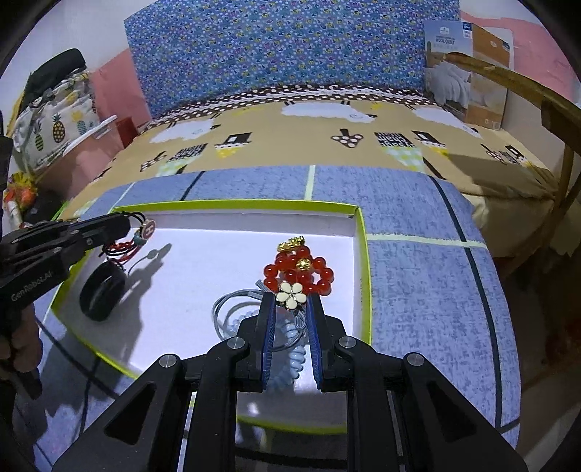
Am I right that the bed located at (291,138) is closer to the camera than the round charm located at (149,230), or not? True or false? false
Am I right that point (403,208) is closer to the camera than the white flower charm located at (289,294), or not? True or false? false
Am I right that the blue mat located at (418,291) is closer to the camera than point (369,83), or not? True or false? true
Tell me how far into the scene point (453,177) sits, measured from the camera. 35.0 centimeters
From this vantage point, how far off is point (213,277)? 17.1 centimeters
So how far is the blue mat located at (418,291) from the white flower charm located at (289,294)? 9.5 centimeters
